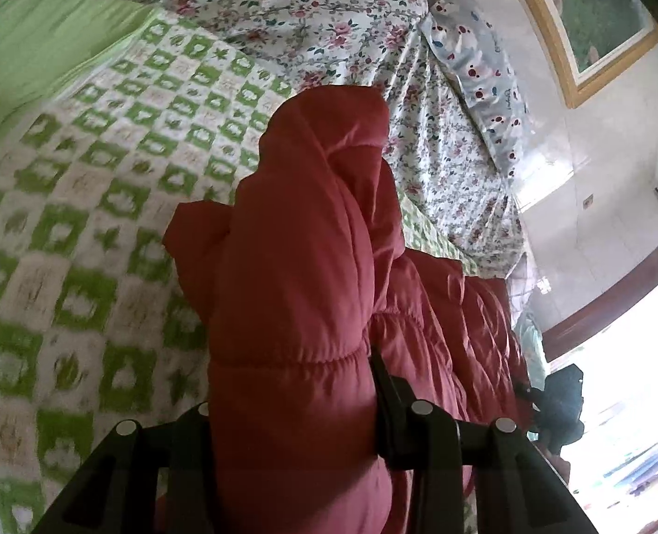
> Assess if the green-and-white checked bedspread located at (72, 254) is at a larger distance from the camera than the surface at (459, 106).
nope
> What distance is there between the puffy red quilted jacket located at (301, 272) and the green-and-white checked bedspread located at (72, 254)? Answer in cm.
approx. 17.0cm
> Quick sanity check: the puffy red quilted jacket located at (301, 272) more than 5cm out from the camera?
yep
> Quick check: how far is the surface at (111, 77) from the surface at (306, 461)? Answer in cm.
approx. 42.4cm
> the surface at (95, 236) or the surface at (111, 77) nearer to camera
the surface at (95, 236)
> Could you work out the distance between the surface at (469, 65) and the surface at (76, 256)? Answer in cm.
approx. 70.9cm
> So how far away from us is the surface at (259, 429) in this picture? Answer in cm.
approx. 6.3cm
